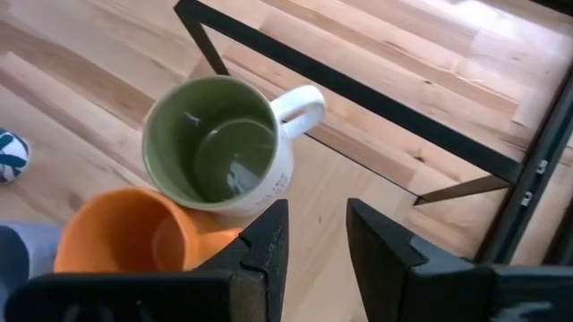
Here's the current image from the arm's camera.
depth from camera for pixel <538, 111>
A rough figure will do. 0.31 m
depth from camera for pixel <192, 188>
A rough figure will do. 0.25 m
depth from camera for pixel <275, 148>
A rough figure will do. 0.19 m
depth from camera for pixel <297, 235>
A rough figure will do. 0.27 m
depth from camera for pixel <87, 295>
A rough figure will do. 0.04 m
depth from camera for pixel <453, 94>
A rough figure will do. 0.32 m
Guess how far pixel <302, 105> is from the lens. A rough figure will do. 0.21 m
What's the 3D distance pixel <302, 105> to pixel <297, 235>? A rough figure will do. 0.12 m
